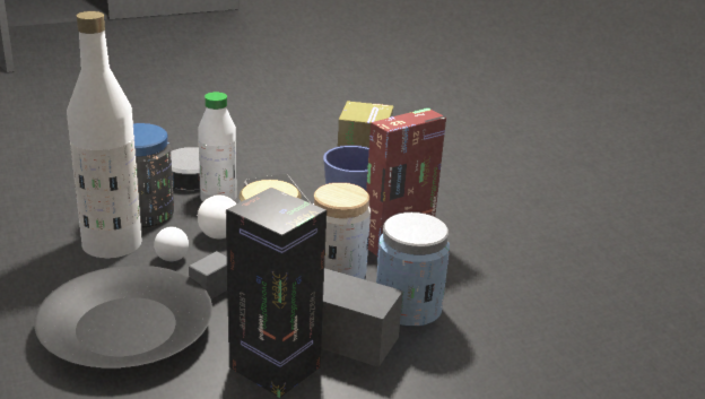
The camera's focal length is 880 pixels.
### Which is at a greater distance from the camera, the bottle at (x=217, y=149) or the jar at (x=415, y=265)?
the bottle

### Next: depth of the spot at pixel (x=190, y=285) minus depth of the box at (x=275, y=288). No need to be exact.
0.19 metres

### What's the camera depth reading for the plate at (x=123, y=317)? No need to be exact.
0.98 metres

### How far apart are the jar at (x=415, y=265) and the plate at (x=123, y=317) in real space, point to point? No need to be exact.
0.33 metres

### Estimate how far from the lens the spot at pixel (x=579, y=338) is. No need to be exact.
1.00 metres

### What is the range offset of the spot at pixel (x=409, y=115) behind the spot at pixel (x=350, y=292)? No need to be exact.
0.15 metres

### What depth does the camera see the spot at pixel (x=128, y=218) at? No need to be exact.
1.08 metres

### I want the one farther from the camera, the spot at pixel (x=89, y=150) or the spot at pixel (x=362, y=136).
the spot at pixel (x=362, y=136)

